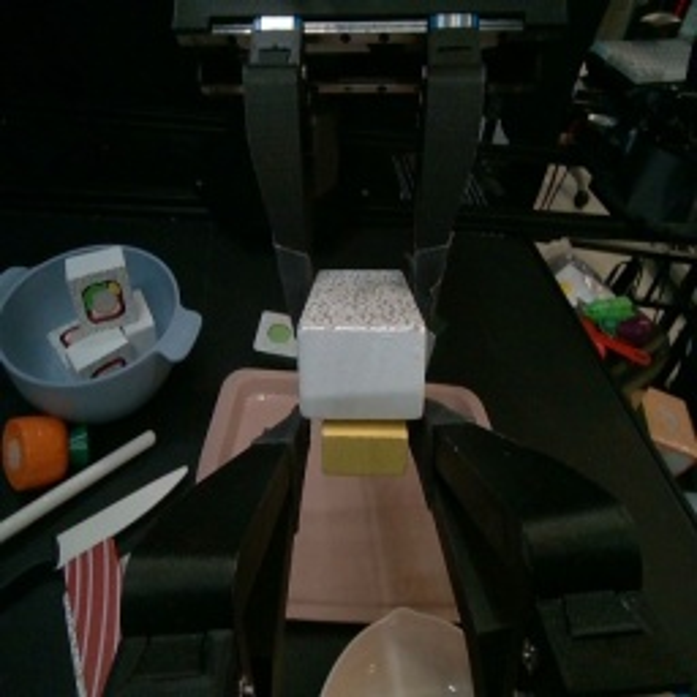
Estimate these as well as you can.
Can you tell me whether the surface at (673, 456) or the surface at (178, 202) is closer to the camera?
Answer: surface at (178, 202)
From where the camera sits, does the surface at (575, 445) lie nearer than the surface at (363, 167)?
Answer: yes
Is the camera more than 56 cm away from the surface at (668, 600)?
Answer: no
20 cm — is the surface at (191, 300) closer than that to the camera?
Answer: no
Please report the distance between the lens and the surface at (200, 213). Use centimeters. Round it. Just the number.
Answer: 50
